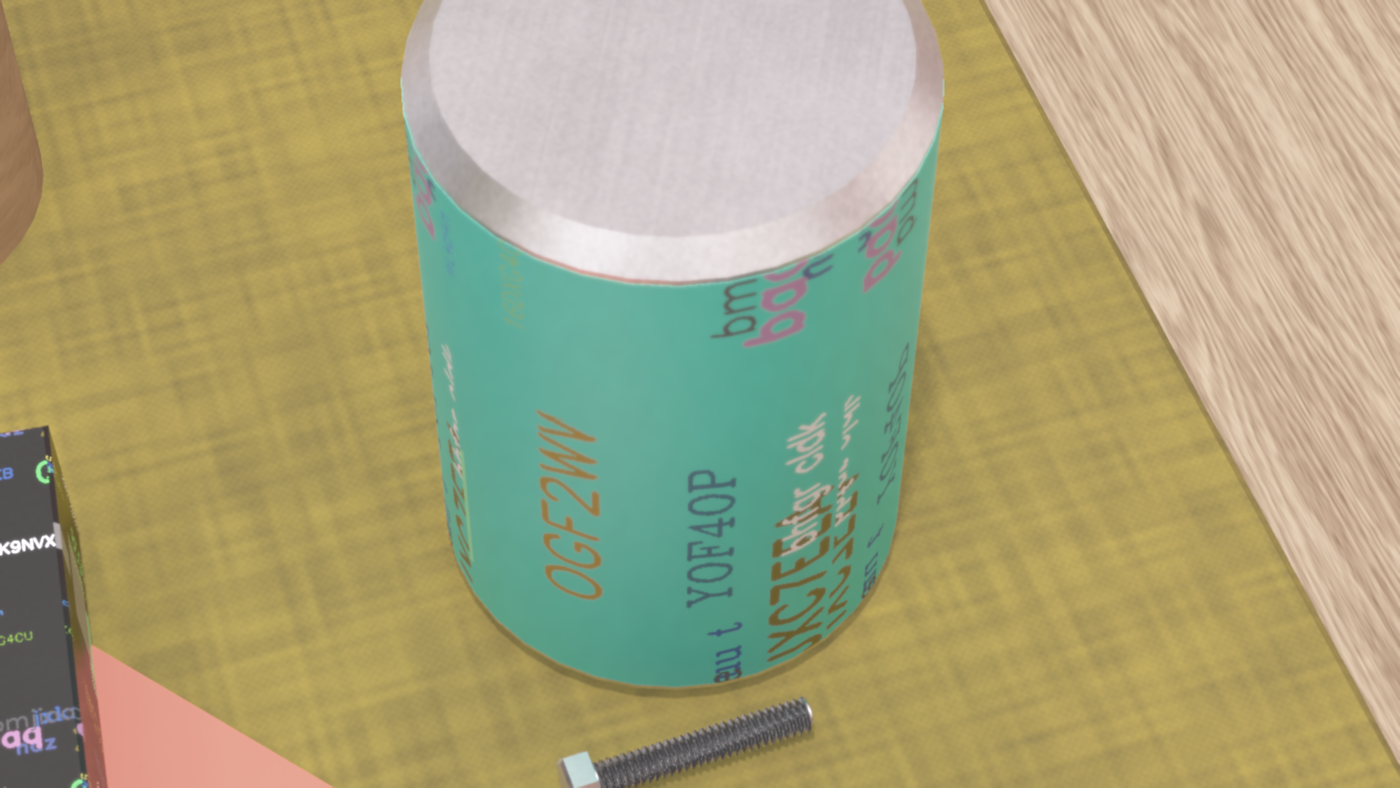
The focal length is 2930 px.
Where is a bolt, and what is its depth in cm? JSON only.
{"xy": [688, 749], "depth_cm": 45.0}
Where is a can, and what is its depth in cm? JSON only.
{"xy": [672, 314], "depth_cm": 38.3}
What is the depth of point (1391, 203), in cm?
134.7
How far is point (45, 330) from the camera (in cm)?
50.6
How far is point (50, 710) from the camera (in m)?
0.42
